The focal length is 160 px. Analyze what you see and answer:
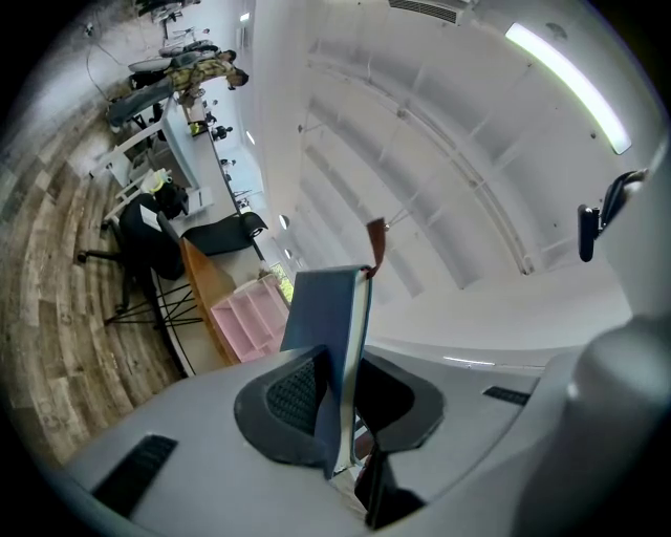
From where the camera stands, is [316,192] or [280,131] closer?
[280,131]

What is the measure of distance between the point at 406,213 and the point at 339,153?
227.7cm

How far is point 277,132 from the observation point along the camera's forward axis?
3.326 meters

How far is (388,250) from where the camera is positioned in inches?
145.75

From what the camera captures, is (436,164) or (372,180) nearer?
(436,164)

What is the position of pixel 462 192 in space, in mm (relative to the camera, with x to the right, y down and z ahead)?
(1786, -1064, 1770)

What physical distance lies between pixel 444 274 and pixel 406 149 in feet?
7.535

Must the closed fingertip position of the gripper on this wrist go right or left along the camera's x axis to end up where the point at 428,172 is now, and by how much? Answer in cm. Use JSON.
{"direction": "right", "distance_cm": 142.9}

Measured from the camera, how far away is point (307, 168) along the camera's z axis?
15.288ft

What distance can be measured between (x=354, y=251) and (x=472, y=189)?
147.41 inches

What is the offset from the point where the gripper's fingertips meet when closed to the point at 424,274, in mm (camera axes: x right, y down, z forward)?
(1829, 90, 2975)

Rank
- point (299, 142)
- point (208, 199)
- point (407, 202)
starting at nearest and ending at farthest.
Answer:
point (208, 199)
point (407, 202)
point (299, 142)

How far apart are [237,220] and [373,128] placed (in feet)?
9.541

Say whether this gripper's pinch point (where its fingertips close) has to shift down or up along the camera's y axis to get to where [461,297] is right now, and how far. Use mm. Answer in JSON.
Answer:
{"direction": "down", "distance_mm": 461}

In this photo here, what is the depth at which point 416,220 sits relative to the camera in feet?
8.456

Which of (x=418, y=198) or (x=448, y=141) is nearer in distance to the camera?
(x=448, y=141)

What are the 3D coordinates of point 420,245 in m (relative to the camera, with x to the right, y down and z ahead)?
(1.616, -0.414, 2.817)

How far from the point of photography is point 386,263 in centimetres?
404.5

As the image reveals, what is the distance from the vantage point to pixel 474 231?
1890mm

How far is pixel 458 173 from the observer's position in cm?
158.4

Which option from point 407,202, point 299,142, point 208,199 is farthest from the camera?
point 299,142

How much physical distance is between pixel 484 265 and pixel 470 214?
2.777ft

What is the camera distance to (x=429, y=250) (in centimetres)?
268.1

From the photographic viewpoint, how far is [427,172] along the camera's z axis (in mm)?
2079

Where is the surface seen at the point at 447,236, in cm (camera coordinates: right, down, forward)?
(186.2, -52.3, 233.4)

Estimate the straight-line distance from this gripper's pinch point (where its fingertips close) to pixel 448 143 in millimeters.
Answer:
2488

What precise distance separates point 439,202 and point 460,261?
1.049 metres
